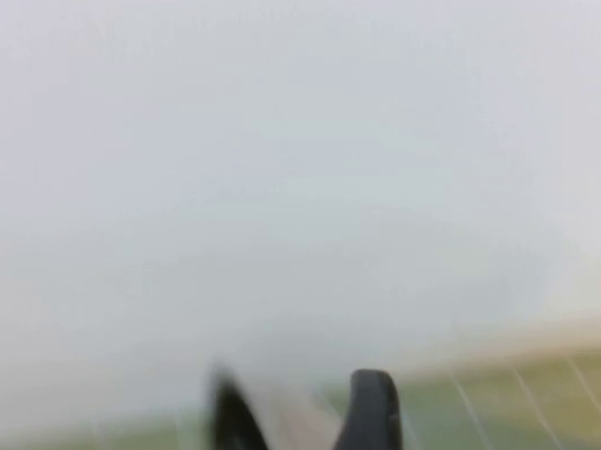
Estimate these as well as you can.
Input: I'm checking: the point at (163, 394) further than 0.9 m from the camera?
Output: No
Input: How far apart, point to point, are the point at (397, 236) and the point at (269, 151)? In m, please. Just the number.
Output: 0.121
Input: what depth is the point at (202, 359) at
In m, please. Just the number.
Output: 0.454
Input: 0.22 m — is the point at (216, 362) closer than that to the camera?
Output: No
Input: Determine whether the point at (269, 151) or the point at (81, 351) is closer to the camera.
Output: point at (269, 151)
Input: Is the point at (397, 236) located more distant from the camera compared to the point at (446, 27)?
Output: Yes
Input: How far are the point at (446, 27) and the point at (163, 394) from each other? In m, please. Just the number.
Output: 0.295
